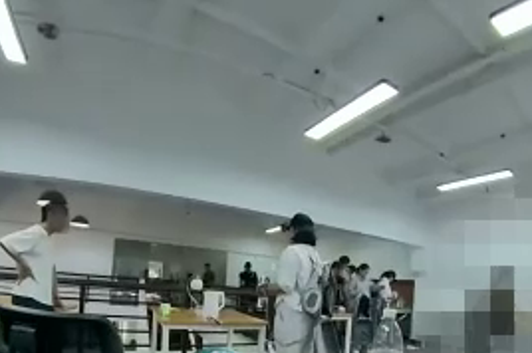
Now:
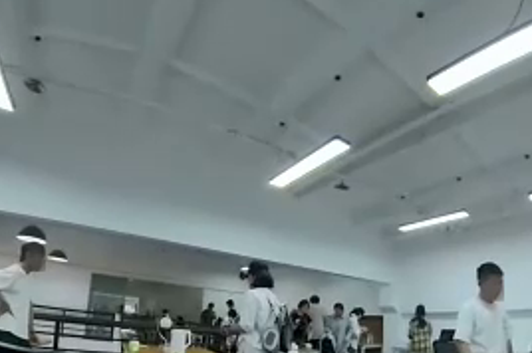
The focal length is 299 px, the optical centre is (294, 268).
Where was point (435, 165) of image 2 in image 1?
[480, 120]
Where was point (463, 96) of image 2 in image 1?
[516, 44]
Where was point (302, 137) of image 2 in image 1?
[340, 86]
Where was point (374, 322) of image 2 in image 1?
[405, 286]
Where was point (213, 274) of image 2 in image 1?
[240, 236]
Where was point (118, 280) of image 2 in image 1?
[142, 245]
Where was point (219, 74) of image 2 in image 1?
[250, 16]
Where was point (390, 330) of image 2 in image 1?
[420, 295]
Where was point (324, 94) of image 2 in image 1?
[365, 37]
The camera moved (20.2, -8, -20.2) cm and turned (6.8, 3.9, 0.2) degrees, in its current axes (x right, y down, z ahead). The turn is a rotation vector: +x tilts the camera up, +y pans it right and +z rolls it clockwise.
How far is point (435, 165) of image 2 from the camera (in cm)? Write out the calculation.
Match in image 1: (480, 120)
Lens distortion: too large to triangulate
Estimated depth ≈ 406.1 cm
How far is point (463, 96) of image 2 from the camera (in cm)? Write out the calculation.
Match in image 1: (516, 44)
Lens distortion: too large to triangulate
Estimated depth ≈ 274.4 cm
